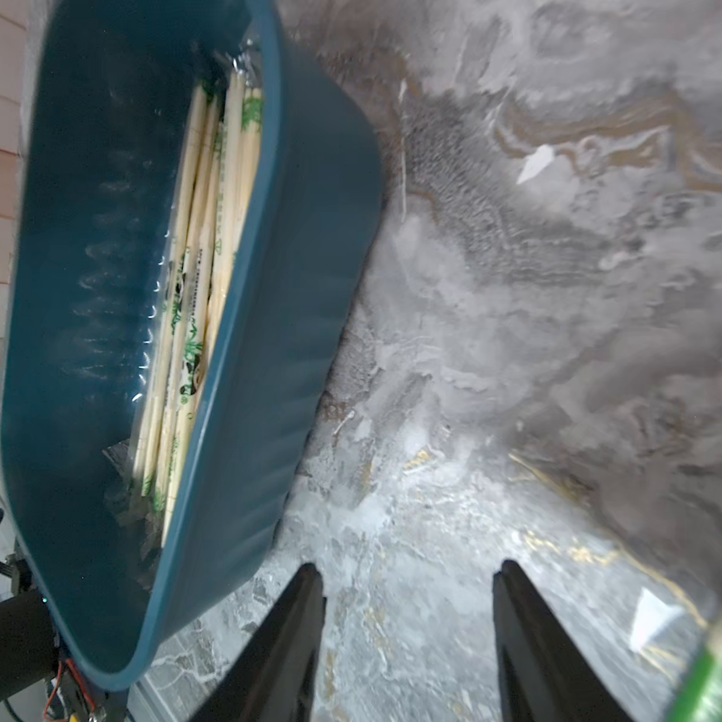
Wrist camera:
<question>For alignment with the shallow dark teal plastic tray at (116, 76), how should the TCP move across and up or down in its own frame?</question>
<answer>It's 133 millimeters to the left and 112 millimeters up.</answer>
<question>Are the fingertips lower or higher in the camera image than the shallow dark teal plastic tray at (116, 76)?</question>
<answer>The fingertips are lower in the camera image.</answer>
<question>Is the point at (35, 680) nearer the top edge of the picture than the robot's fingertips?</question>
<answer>No.</answer>
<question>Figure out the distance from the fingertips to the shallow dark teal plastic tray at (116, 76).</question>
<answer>Estimated at 228 millimeters.</answer>
